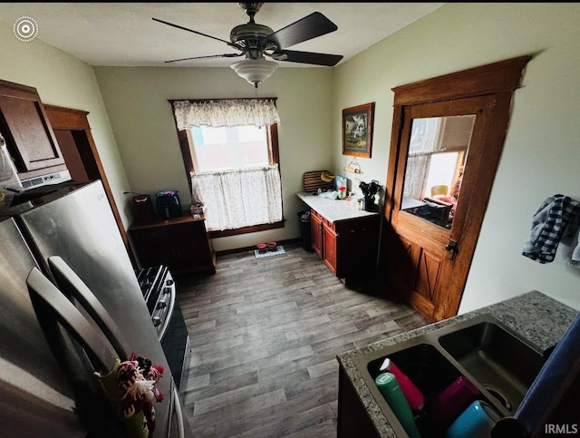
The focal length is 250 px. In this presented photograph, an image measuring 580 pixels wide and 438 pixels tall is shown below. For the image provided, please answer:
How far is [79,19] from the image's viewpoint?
5.48ft

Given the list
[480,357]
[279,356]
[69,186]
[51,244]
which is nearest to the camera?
[51,244]

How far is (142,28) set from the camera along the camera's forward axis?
1866 millimetres

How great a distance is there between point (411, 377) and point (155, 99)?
3.45 metres

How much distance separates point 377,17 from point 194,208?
270 cm

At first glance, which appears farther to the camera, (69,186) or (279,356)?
(279,356)

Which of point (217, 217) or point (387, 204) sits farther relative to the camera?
point (217, 217)

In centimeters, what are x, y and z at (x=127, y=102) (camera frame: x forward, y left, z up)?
(286, 183, 131)

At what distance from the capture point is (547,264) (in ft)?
4.63

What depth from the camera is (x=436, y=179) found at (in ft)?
6.91

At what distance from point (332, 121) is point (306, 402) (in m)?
3.24

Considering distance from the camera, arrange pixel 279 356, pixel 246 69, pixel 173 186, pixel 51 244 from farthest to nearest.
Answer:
pixel 173 186 > pixel 279 356 > pixel 246 69 > pixel 51 244

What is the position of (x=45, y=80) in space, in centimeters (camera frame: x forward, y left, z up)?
(192, 185, 105)

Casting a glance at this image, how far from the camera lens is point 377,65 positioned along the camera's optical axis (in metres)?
2.51

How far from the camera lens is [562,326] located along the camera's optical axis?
1246 millimetres

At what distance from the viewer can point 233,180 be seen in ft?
11.3

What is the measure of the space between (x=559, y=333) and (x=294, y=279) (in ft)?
7.43

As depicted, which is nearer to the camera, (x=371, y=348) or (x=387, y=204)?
(x=371, y=348)

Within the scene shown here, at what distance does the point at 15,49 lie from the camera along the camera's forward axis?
65.7 inches

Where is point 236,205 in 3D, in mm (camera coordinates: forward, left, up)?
(3568, 745, 191)

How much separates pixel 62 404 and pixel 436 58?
8.75 feet

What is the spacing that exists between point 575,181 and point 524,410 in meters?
1.25

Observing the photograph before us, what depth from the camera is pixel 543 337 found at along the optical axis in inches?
46.7
